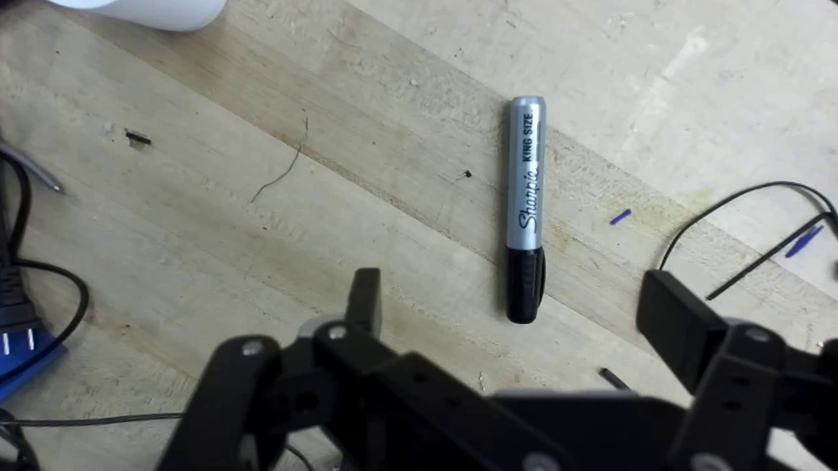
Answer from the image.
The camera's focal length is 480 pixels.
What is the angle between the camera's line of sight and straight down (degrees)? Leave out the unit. 14
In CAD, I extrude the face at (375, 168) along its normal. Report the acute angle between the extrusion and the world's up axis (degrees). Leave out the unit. 0
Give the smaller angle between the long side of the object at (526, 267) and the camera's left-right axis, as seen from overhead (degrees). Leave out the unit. 87
